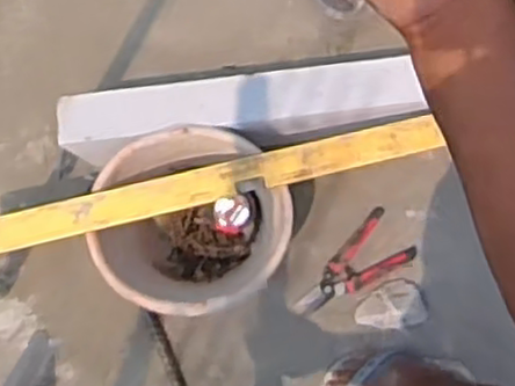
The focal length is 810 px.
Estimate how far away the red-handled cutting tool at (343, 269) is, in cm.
131.2
